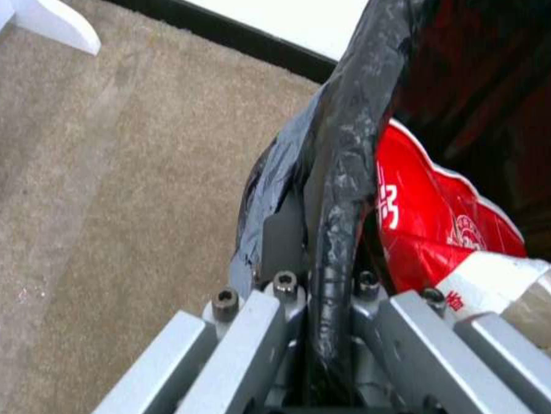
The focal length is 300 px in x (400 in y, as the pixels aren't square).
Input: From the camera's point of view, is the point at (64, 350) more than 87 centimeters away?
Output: No
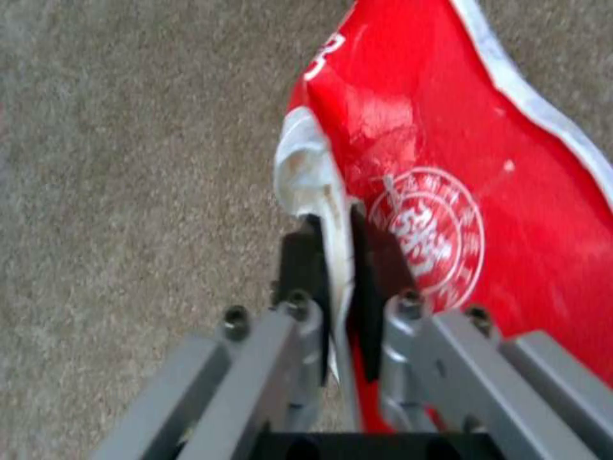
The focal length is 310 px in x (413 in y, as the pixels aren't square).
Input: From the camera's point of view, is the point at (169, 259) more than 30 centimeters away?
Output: No
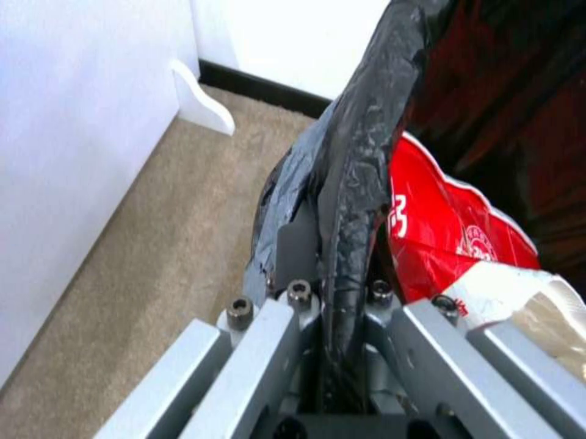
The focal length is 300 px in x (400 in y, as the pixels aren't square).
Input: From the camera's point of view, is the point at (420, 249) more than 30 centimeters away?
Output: No
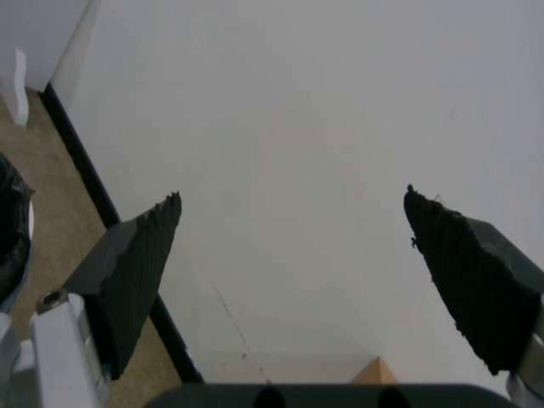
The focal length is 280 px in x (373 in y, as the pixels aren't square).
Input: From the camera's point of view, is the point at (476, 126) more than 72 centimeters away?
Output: No
